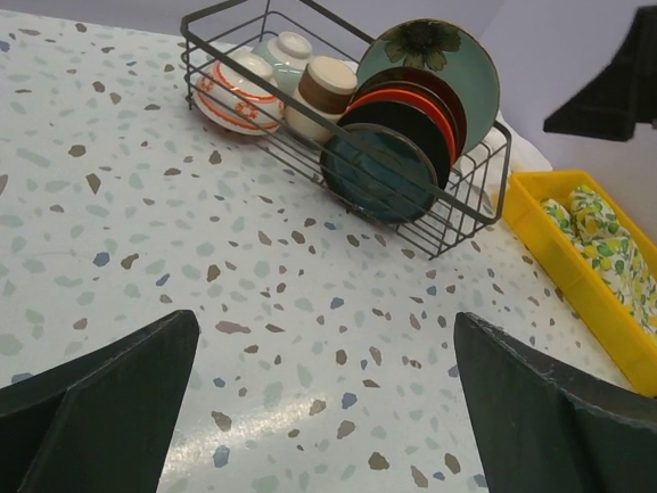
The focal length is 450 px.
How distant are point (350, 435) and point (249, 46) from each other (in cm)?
60.6

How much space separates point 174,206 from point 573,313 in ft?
1.812

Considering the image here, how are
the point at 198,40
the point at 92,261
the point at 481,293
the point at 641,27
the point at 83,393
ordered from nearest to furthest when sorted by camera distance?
the point at 83,393 < the point at 641,27 < the point at 92,261 < the point at 198,40 < the point at 481,293

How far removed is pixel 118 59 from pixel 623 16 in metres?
0.809

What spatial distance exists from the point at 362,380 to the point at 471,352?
311mm

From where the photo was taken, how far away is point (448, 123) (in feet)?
1.731

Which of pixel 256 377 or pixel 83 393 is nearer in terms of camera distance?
pixel 83 393

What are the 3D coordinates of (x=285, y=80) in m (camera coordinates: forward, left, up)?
(0.591, 0.057, 0.221)

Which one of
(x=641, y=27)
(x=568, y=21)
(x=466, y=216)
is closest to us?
(x=641, y=27)

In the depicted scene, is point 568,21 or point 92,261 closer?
point 92,261

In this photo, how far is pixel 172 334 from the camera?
0.425 ft

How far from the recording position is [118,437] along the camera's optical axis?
0.100 meters

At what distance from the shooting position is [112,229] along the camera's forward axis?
41.5cm

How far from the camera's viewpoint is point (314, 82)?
0.528m

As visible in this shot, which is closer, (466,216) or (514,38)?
(466,216)

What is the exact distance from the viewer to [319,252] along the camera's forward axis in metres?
0.500

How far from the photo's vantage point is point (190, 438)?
0.333 meters

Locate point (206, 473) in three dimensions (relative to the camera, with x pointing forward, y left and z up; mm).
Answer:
(323, 88, -164)

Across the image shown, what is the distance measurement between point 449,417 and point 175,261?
0.305 metres

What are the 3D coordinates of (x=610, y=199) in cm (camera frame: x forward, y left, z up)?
(77.7, -51.3, 8.5)

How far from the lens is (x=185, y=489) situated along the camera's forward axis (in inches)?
12.29

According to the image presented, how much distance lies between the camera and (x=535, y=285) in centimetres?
62.6

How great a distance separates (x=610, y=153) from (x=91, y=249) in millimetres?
834
